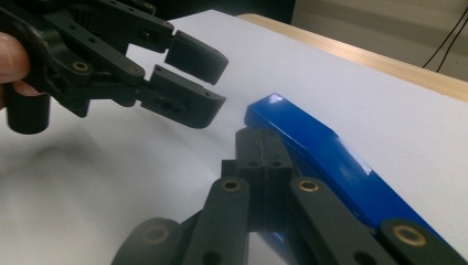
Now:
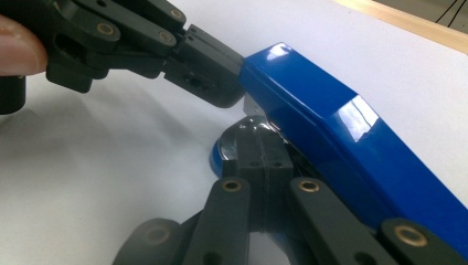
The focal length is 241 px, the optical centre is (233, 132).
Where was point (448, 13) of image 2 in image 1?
[439, 53]
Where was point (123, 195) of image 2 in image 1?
[148, 217]
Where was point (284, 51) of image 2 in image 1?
[276, 100]
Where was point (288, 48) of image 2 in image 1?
[280, 97]
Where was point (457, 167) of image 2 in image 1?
[434, 191]
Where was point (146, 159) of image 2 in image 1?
[166, 187]
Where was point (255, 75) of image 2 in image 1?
[255, 118]
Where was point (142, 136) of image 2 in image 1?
[163, 168]
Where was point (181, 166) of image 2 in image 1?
[196, 192]
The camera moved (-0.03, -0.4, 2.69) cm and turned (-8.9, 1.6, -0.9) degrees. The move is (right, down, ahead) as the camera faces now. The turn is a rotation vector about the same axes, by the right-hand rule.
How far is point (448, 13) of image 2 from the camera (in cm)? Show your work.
Same point in image 1: (439, 53)
Lens distortion: small
Without the rotation = (439, 53) rotated by (8.9, -1.6, 0.9) degrees = (442, 15)
Disparity in x = 442 − 448 = -6 px, too small to triangulate
Estimated depth ≈ 96.6 cm
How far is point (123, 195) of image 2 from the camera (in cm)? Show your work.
Same point in image 1: (148, 217)
Lens distortion: small
Without the rotation = (148, 217) rotated by (8.9, -1.6, 0.9) degrees = (143, 176)
Disparity in x = 143 − 123 = 20 px
Pixels from centre = 143 − 233 = -90 px
Depth = (focal length × move right − pixels from centre × move ahead) ÷ disparity = (241 × (-0.03) − (-90) × 2.69) ÷ 20 = (-7.23 − (-242.1)) ÷ 20 = 234.87 ÷ 20 = 11.7 cm
